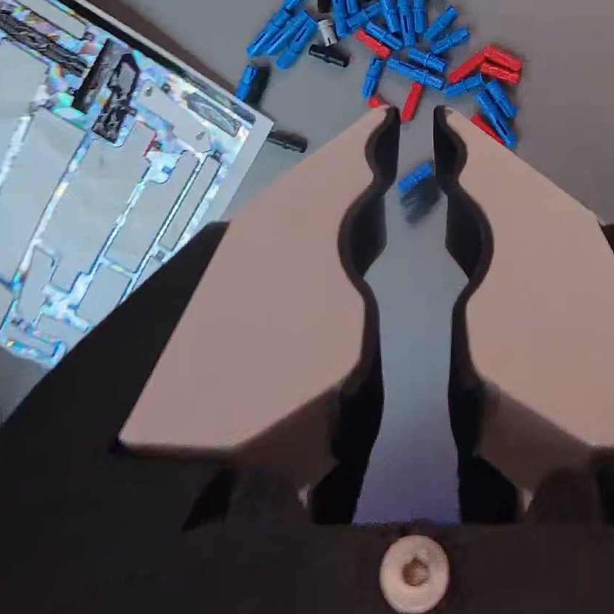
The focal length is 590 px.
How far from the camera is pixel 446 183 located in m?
0.122

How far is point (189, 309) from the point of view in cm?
8.7

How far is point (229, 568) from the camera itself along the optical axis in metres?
0.059

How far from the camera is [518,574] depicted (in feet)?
0.178

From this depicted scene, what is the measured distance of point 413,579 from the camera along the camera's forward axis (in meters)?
0.059

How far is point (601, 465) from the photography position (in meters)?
0.064

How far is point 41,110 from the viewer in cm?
26.4

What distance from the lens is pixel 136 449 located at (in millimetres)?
74

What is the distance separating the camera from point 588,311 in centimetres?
7.7
